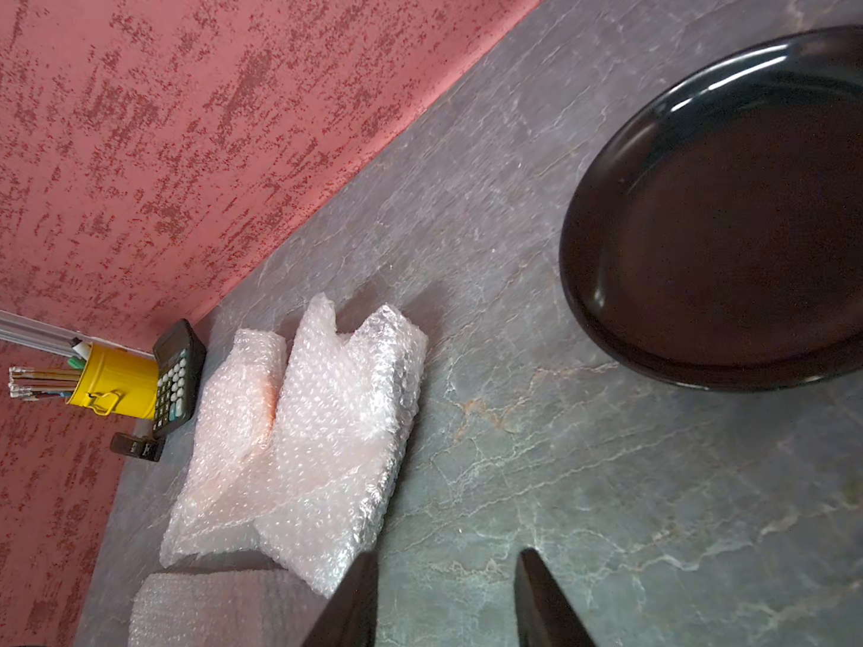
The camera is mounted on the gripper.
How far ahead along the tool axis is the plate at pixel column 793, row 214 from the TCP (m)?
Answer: 0.105
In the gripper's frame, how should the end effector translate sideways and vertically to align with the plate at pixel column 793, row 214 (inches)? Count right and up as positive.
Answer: (+5.6, +2.4)
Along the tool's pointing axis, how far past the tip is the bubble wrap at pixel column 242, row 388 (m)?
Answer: 0.257
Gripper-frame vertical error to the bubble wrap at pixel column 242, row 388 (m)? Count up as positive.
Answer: -0.109
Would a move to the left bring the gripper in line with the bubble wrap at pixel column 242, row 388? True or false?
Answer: True.
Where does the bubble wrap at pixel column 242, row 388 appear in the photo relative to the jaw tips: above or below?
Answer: Above.
